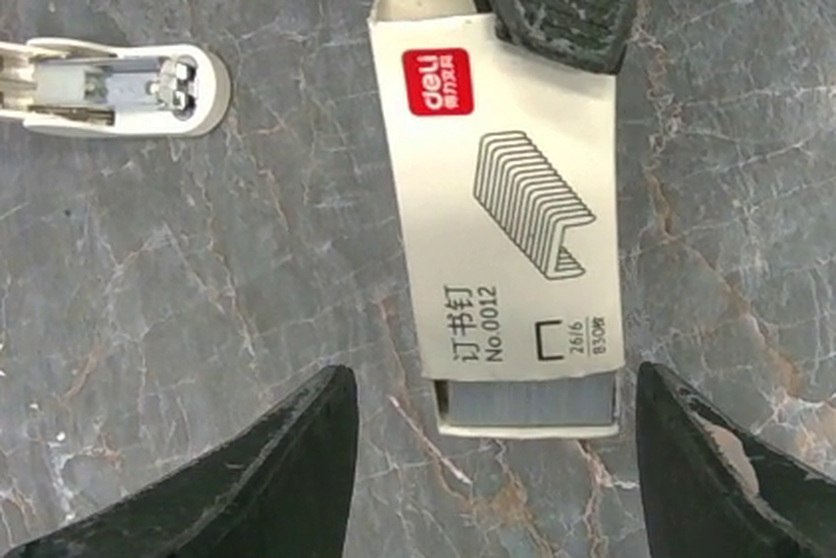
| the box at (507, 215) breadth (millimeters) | 28 |
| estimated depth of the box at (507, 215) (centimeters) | 11.2 |
